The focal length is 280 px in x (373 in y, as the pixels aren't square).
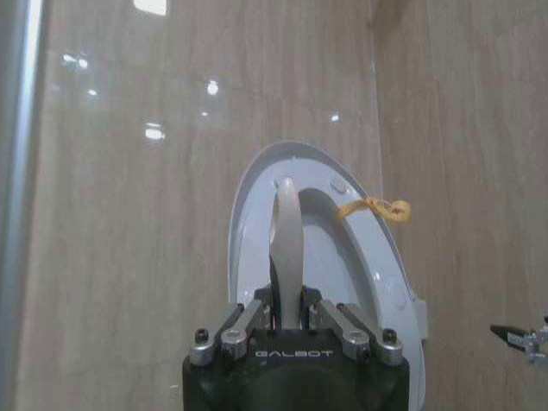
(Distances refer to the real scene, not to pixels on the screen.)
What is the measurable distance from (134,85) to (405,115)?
877mm

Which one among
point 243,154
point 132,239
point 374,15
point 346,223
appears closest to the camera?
point 346,223

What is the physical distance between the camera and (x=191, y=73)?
0.847 meters

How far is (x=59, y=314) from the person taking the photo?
0.618 m

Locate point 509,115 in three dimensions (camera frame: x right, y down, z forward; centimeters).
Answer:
(57.5, -16.5, 68.3)

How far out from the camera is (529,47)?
0.650 m

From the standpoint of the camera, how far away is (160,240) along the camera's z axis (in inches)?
29.10

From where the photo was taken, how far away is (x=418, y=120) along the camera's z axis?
0.940 m

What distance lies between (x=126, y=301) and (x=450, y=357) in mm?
898

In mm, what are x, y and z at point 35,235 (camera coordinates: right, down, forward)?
(-534, 50, 626)

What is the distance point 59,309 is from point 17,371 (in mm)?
104

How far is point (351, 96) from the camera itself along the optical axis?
3.427ft

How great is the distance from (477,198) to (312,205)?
18.92 inches

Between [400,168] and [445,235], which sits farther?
[400,168]

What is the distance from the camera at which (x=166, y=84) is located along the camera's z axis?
0.812 metres

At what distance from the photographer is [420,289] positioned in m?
0.913

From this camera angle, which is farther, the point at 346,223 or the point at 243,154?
the point at 243,154

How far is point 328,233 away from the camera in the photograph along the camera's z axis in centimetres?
62.9

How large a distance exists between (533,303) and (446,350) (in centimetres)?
26.1

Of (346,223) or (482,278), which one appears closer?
(346,223)

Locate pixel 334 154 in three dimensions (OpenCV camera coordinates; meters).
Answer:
(0.204, -0.131, 0.973)

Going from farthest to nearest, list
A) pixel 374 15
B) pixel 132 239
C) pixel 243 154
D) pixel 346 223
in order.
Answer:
pixel 374 15, pixel 243 154, pixel 132 239, pixel 346 223

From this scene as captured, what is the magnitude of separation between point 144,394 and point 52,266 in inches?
11.93
